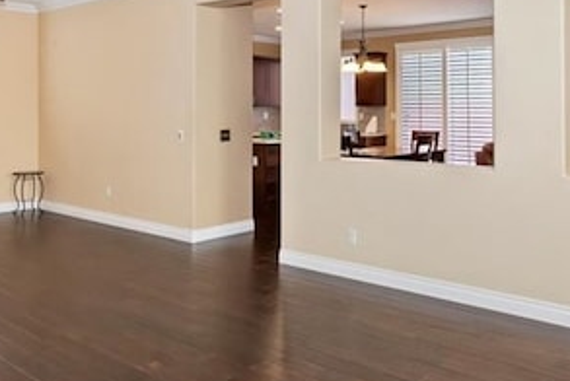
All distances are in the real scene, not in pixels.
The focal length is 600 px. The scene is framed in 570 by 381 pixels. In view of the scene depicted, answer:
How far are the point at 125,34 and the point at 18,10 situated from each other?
2.13 metres

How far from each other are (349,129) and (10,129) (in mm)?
5269

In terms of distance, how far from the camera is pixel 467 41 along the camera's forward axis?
8.85 metres

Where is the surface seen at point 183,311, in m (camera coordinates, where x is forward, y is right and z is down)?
(4.26, -0.66, 0.79)

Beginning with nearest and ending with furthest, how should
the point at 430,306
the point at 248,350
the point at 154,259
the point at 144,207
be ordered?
the point at 248,350, the point at 430,306, the point at 154,259, the point at 144,207

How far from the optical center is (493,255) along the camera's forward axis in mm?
4062

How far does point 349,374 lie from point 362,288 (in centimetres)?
148

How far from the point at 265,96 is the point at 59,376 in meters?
7.43

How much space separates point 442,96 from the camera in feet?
30.6

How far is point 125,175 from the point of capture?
707 centimetres

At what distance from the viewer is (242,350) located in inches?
141

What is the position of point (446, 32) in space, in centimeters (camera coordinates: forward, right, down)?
(914, 258, -252)

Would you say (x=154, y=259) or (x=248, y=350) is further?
(x=154, y=259)

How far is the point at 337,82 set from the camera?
4.96 metres

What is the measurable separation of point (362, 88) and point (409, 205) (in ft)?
19.6

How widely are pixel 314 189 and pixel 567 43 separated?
2.37 meters

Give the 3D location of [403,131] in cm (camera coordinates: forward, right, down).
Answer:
(1000, 203, -102)

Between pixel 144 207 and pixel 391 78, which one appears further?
pixel 391 78

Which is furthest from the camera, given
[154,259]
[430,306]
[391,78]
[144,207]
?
[391,78]

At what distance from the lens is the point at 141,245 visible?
6220 millimetres

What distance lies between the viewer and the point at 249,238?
6.48 metres

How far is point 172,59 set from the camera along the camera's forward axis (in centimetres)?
627

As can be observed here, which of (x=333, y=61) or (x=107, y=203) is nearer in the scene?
(x=333, y=61)
